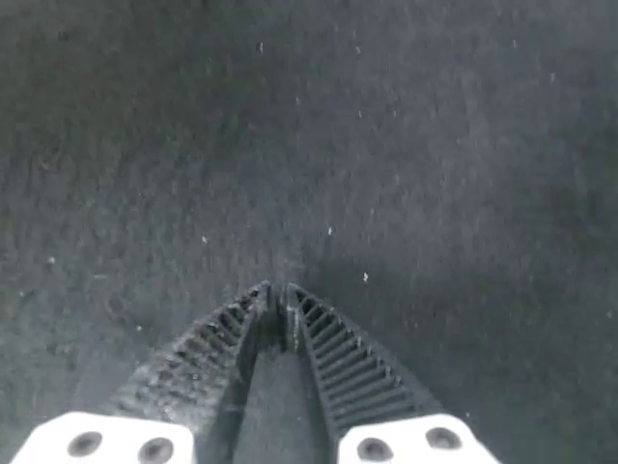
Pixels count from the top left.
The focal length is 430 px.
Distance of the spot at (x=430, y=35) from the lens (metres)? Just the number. 0.162
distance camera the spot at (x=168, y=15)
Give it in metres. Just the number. 0.162
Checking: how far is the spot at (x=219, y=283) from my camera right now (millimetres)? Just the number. 143
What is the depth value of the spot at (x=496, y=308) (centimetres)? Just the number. 14.8
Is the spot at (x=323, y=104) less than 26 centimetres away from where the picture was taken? Yes
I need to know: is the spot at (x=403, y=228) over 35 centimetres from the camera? No
